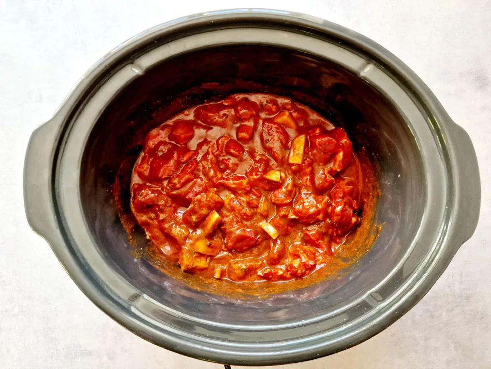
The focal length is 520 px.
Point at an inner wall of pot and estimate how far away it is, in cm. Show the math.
Location: (272, 79)
Opposite edges: (83, 158), (424, 180)
Apparent size = √((424 − 83)² + (180 − 158)²) = 342 px
Physical size ≈ 25.8 cm
Depth = focal length × physical size / apparent size = 520 × 25.8 / 342 = 39.2 cm
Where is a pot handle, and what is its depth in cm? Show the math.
Location: (40, 178)
Opposite edges: (40, 234), (42, 124)
Apparent size = √((42 − 40)² + (234 − 124)²) = 110 px
Physical size ≈ 7.2 cm
Depth = focal length × physical size / apparent size = 520 × 7.2 / 110 = 34.0 cm
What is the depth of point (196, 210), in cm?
42.1
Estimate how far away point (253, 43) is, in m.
0.363
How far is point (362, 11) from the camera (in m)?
0.458
